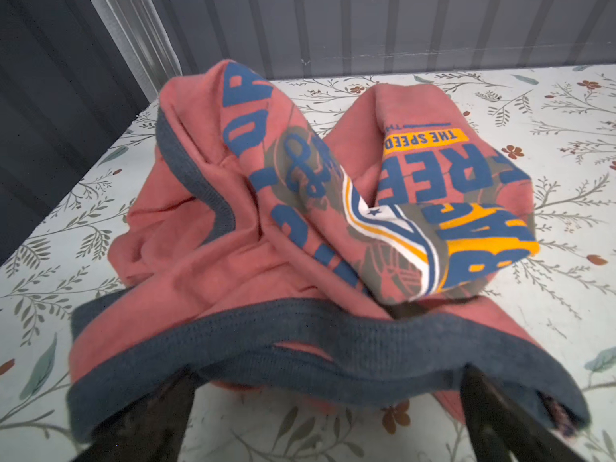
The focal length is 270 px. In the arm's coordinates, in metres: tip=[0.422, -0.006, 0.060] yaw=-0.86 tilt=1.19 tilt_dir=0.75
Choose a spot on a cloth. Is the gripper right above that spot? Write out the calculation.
Cloth: pixel (306, 258)
Where the gripper would land: (323, 384)
Gap right in the image: about -0.004 m
Gap up in the image: about 0.035 m
Image right, in the arm's axes = (cos(yaw), sin(yaw)) = (cos(-0.86), sin(-0.86)) = (0.652, -0.758)
Image up, in the arm's axes = (-sin(yaw), cos(yaw)) = (0.758, 0.652)
Move = gap right * image right + gap up * image up = -0.004 * (0.652, -0.758) + 0.035 * (0.758, 0.652) = (0.024, 0.026) m
Goal = tip + move = (0.422, -0.006) + (0.024, 0.026) = (0.446, 0.020) m
Distance to move = sqrt(0.024^2 + 0.026^2) = 0.035 m
Lined up (within 0.02 m)? 0.035 >= 0.02, so no
